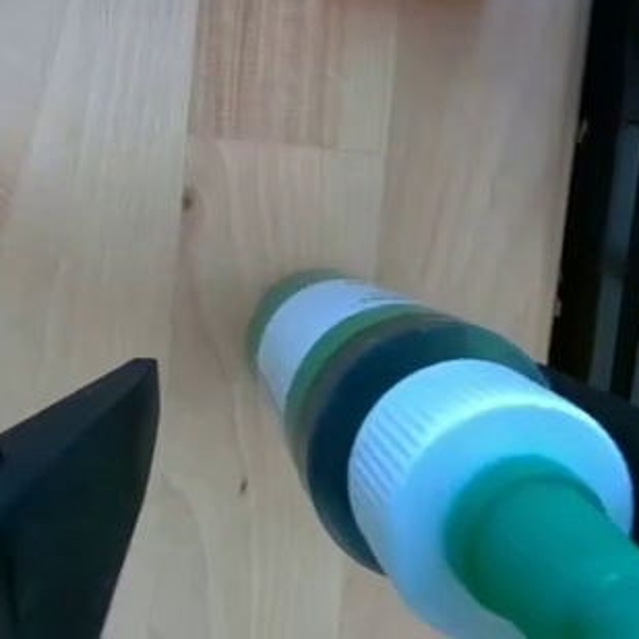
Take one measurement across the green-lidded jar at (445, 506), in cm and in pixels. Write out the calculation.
True size: about 2.6 cm
Opposite edges: (386, 572), (550, 391)
Apparent size = sqrt((550 - 386)^2 + (572 - 391)^2) = 244 px
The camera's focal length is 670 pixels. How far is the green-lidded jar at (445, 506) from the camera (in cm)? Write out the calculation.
Depth = focal length * true size / apparent size = 670 * 2.6 / 244 = 7.1 cm
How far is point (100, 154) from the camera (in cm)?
15.0
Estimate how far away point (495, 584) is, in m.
0.06
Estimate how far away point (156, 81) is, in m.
0.15
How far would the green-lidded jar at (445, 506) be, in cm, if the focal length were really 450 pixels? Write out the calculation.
Depth = focal length * true size / apparent size = 450 * 2.6 / 244 = 4.8 cm
